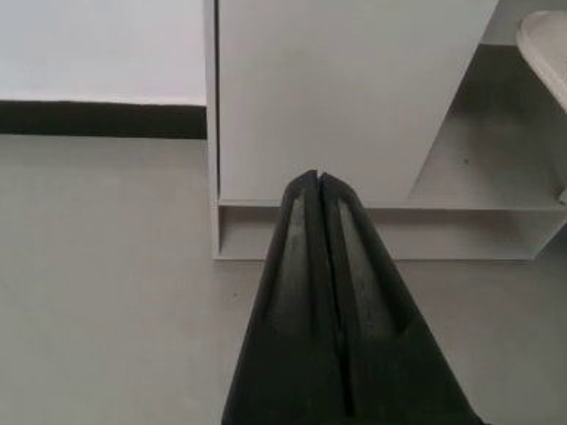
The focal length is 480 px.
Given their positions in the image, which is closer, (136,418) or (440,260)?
(136,418)

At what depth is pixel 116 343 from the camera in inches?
27.44

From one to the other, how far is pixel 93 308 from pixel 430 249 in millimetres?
577

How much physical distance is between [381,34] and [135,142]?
56.5 centimetres

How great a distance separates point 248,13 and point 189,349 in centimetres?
48.1

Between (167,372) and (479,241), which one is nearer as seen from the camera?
(167,372)

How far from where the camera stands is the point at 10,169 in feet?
2.768

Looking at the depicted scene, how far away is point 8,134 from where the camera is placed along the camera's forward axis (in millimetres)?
877

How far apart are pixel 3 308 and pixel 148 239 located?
0.781ft

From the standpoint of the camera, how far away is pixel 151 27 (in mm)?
756

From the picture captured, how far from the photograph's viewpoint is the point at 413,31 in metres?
0.489

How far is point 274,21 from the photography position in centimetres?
46.3

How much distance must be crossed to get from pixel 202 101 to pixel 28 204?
1.151ft

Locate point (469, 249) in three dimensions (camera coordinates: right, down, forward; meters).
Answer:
(0.339, 0.068, 0.866)

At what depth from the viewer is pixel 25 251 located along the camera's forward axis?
0.762m

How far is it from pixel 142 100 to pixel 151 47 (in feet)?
0.354

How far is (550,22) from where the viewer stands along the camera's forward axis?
0.480 m

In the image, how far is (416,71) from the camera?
529 mm

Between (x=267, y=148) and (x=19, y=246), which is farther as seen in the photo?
(x=19, y=246)

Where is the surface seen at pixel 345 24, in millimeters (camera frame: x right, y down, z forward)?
(62, -189, 474)

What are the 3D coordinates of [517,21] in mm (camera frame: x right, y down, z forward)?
(295, -241, 591)
